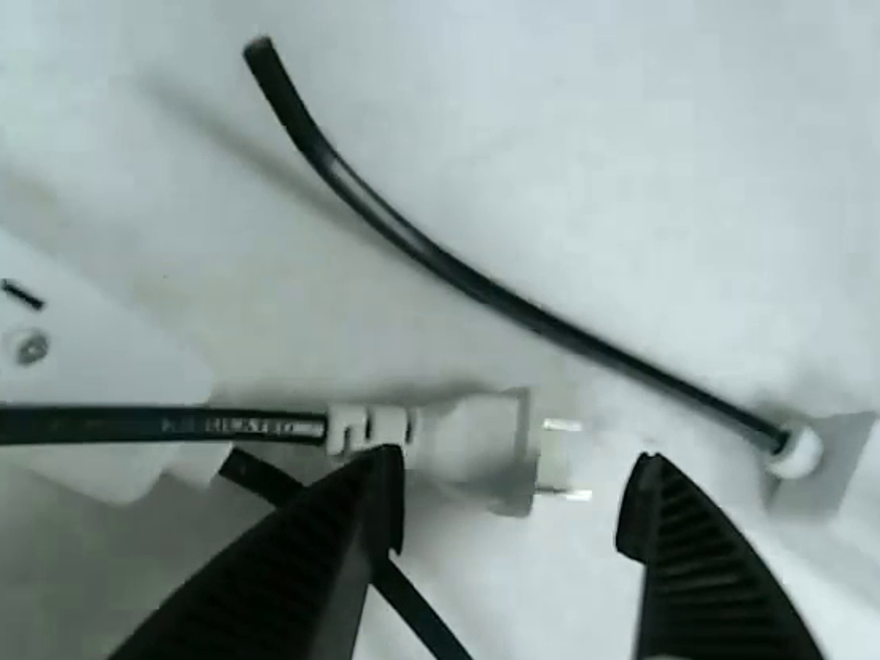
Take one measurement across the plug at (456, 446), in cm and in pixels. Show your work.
True span ≈ 1.9 cm
Edge pixels: (452, 399), (461, 499)
Apparent span = √((461 − 452)² + (499 − 399)²) = 100 px
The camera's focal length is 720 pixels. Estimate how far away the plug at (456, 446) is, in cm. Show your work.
Depth = focal length × true span ÷ apparent span = 720 × 1.9 ÷ 100 = 13.7 cm
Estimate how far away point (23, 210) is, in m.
0.133
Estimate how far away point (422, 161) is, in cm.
15.3
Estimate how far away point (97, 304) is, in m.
0.119
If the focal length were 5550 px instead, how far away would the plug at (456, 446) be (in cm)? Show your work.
Depth = focal length × true span ÷ apparent span = 5550 × 1.9 ÷ 100 = 105.5 cm
